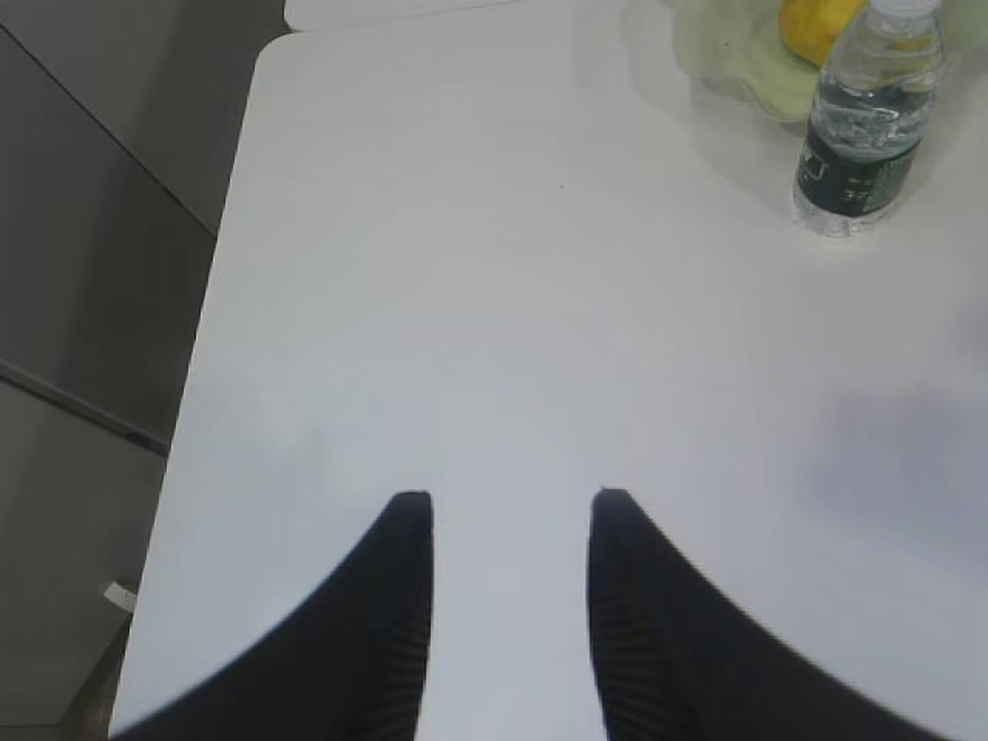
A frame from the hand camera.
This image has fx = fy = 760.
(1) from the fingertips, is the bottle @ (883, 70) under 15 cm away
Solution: No
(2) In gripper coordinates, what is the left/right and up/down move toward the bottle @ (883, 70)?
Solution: 18.5 cm right, 6.4 cm up
